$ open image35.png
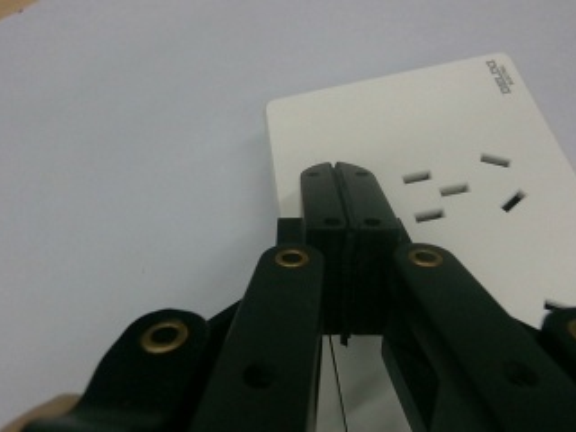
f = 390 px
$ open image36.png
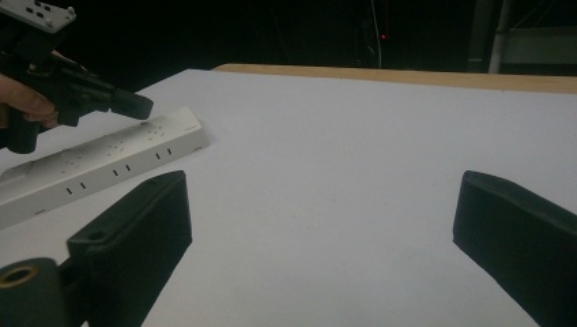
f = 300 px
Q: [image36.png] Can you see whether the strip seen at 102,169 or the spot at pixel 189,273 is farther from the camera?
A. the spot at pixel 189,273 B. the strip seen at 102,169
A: B.
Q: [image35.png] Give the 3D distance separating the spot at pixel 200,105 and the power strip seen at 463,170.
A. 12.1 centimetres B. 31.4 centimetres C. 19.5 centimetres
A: A.
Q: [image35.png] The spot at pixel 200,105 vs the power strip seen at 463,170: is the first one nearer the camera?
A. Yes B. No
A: B.
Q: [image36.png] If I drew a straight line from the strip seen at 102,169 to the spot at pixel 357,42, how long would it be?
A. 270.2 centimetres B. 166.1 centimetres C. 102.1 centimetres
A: B.
